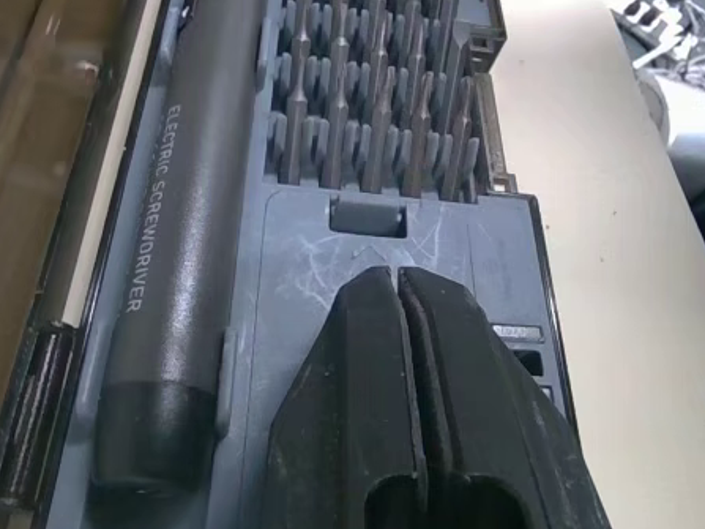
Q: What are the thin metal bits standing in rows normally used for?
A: Driving screws
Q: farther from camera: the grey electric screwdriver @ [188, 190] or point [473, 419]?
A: grey electric screwdriver @ [188, 190]
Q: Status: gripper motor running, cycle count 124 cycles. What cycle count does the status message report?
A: The status message reports a cycle count of 124 cycles.
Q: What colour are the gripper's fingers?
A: Black
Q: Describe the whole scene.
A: A black gripper is positioned over an open case holding a dark grey electric screwdriver and rows of metal bits. The case rests on a pale surface, with something brown along the left side. Some white and grey clutter is visible in the top right corner.
